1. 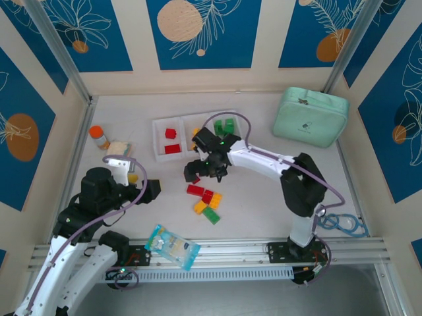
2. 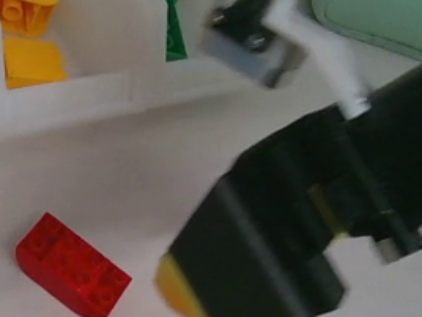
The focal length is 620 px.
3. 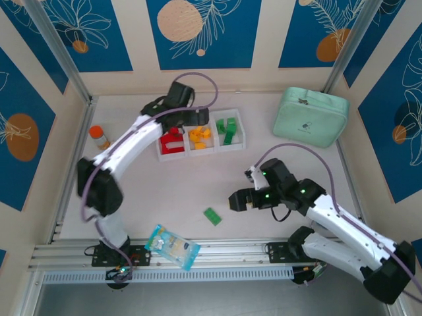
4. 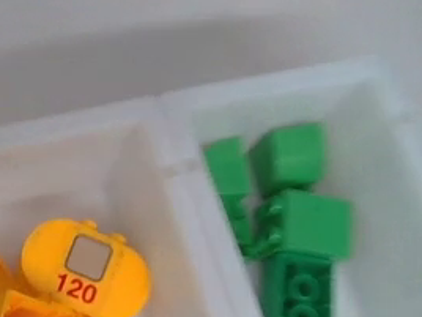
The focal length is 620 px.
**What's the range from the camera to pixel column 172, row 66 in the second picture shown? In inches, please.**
The camera is 17.1 inches from pixel column 172, row 66 in the second picture shown.

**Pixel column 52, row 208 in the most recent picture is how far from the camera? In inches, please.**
Around 12.4 inches.

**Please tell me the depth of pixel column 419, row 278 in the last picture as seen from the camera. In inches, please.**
About 12.2 inches.

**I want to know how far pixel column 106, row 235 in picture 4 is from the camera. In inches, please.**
That's 11.5 inches.

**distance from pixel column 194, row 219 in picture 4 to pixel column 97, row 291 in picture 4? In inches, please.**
It comes to 2.3 inches.

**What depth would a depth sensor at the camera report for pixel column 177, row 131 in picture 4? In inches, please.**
Pixel column 177, row 131 in picture 4 sits about 10.8 inches away.

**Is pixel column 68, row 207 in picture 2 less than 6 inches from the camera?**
no

